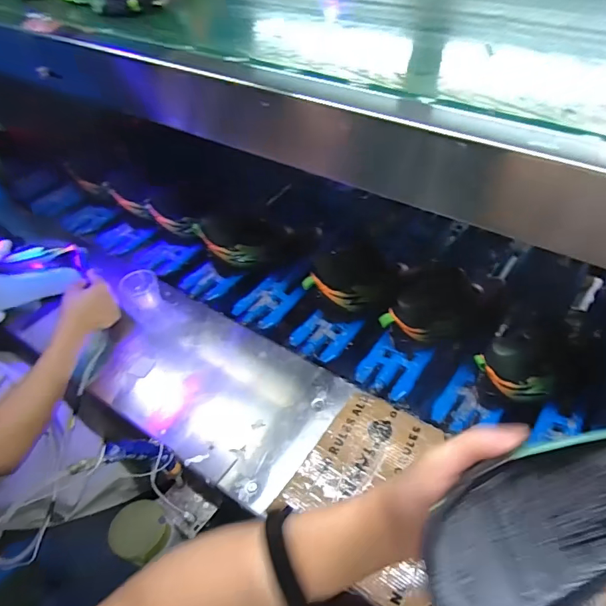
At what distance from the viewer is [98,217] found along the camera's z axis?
1.144 meters

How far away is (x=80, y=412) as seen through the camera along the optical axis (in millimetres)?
780

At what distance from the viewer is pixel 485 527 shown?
0.845 ft

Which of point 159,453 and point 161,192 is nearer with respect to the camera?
point 159,453

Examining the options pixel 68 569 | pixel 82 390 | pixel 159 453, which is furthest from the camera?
pixel 68 569

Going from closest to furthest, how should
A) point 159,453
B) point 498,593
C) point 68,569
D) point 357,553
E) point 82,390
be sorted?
point 498,593, point 357,553, point 159,453, point 82,390, point 68,569

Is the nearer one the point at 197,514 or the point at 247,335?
the point at 197,514

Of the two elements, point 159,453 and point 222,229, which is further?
point 222,229

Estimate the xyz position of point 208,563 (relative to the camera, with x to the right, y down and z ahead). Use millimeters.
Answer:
(-73, 206, 325)

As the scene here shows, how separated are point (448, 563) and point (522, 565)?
0.158 ft

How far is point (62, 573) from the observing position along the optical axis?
3.257 ft

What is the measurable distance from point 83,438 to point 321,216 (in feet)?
2.044

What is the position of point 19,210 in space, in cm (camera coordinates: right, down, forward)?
(-68.5, -21.1, 117.5)

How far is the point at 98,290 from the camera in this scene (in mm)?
788

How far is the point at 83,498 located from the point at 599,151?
2.936 feet

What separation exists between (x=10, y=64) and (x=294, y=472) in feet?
3.547

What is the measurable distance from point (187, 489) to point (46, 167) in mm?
929

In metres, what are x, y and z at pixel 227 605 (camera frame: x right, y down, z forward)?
(-0.056, 0.227, 0.304)

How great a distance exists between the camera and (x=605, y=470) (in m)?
0.260

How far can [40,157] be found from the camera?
1185 millimetres

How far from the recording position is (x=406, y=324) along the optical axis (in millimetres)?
683

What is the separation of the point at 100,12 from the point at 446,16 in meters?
0.485

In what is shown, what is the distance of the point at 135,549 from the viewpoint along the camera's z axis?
548 mm
